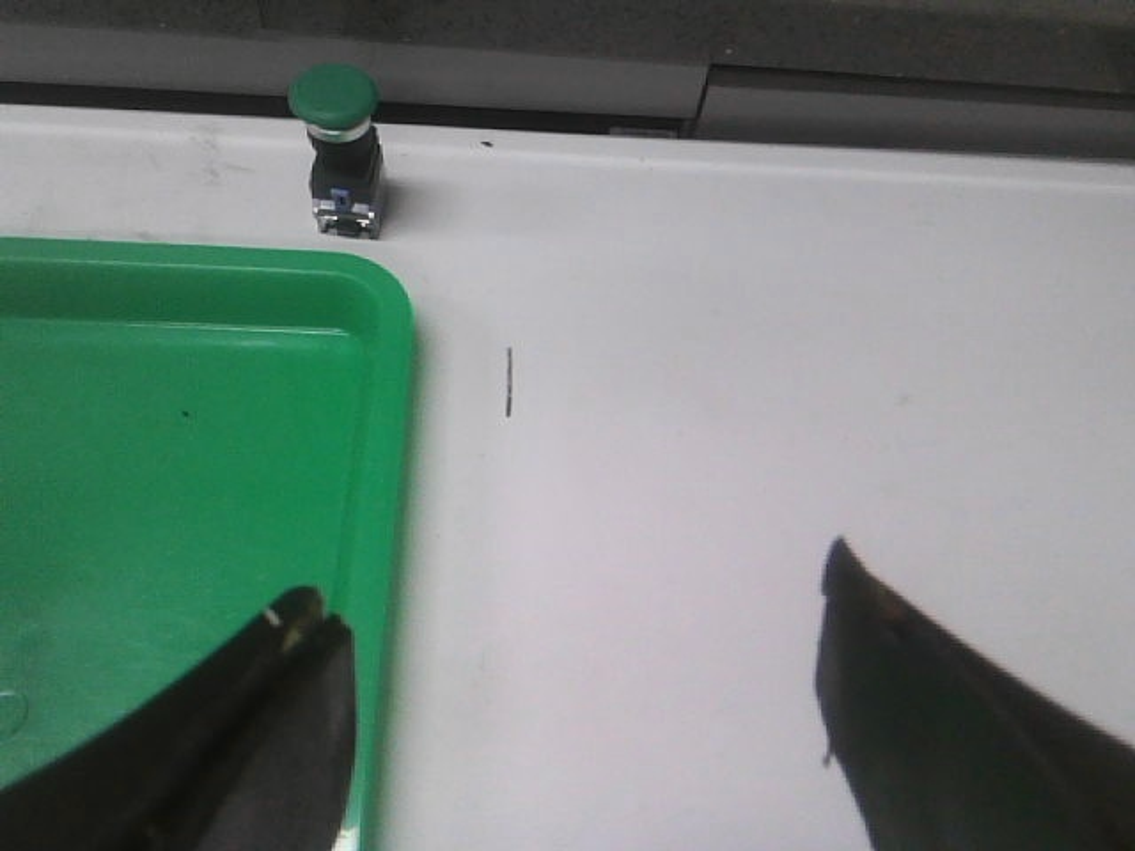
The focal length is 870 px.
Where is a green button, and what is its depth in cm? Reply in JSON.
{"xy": [328, 96], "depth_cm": 37.8}
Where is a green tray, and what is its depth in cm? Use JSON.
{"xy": [203, 399], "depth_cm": 37.5}
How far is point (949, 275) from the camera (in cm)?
46.0
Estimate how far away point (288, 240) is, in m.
0.43
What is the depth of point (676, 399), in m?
0.40
